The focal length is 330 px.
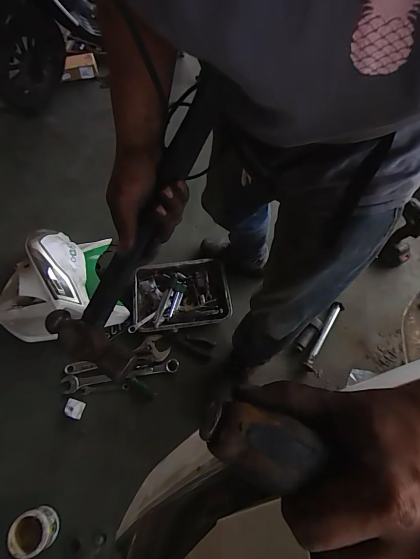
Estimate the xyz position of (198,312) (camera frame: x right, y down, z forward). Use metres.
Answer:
(-0.044, 0.121, 1.187)

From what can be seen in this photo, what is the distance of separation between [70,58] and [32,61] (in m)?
0.304

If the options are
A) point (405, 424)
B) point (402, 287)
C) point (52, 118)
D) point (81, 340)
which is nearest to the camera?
point (405, 424)

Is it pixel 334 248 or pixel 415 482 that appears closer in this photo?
pixel 415 482

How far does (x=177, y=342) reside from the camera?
1.141 meters

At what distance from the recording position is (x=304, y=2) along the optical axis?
18.0 centimetres

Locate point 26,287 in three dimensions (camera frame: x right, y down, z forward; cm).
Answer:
(-61.6, 2.9, 108.5)

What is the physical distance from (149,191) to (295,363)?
3.094 feet

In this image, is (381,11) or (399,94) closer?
(381,11)

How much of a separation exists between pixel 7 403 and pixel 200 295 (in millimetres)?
760

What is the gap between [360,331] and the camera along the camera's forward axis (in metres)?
1.169

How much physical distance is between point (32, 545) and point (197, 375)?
623mm

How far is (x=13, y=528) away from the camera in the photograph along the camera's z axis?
0.855m

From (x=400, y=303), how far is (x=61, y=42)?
192.4cm

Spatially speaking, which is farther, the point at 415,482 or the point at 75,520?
the point at 75,520

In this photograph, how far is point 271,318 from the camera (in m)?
0.717

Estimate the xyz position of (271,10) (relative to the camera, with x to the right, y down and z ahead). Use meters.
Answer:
(0.035, -0.153, 0.188)

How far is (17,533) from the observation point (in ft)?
2.808

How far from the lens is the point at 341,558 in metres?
0.150

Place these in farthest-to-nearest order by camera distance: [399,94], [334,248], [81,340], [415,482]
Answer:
[334,248], [81,340], [399,94], [415,482]

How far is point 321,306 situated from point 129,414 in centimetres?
72.1

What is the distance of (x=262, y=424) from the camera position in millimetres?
161

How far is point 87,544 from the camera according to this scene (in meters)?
0.886
